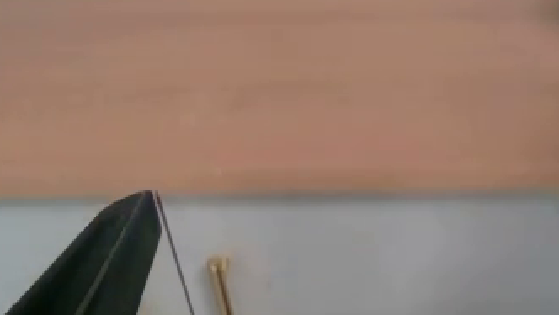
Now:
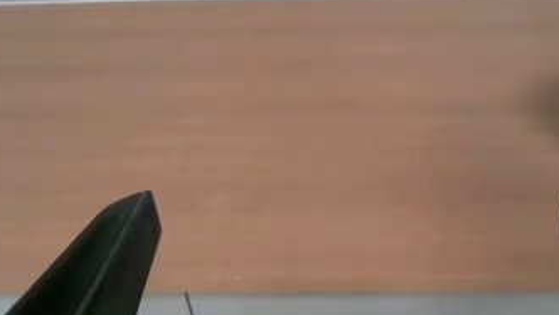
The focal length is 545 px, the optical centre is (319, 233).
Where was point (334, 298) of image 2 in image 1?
[334, 194]
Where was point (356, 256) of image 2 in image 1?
[360, 150]
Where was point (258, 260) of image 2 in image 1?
[244, 155]
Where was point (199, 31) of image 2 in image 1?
out of view
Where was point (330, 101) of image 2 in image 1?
[329, 12]
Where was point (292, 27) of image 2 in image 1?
out of view
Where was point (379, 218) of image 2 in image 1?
[387, 113]
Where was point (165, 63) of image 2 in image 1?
out of view
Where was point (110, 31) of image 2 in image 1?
out of view
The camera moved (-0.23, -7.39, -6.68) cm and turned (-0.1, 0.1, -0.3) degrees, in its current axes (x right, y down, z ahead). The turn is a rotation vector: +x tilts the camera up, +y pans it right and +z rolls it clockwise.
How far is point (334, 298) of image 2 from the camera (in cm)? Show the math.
In image 1: (334, 194)
Lens distortion: small
With the camera's turn undone = (334, 194) rotated by (0.1, -0.1, 0.3) degrees = (333, 193)
Disparity in y = 193 - 298 = -105 px
Pixels from centre = 193 - 233 = -40 px
Depth = (focal length * move down - pixels from centre * move ahead) / disparity = (545 * (-7.39) - (-40) * (-6.68)) / (-105) = (-4027.55 - 267.2) / (-105) = -4294.75 / (-105) = 40.9 cm
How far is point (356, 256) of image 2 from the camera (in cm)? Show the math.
In image 1: (360, 150)
Lens distortion: small
With the camera's turn undone = (360, 150) rotated by (0.1, -0.1, 0.3) degrees = (359, 149)
Disparity in y = 149 - 256 = -107 px
Pixels from centre = 149 - 233 = -84 px
Depth = (focal length * move down - pixels from centre * move ahead) / disparity = (545 * (-7.39) - (-84) * (-6.68)) / (-107) = (-4027.55 - 561.12) / (-107) = -4588.67 / (-107) = 42.9 cm
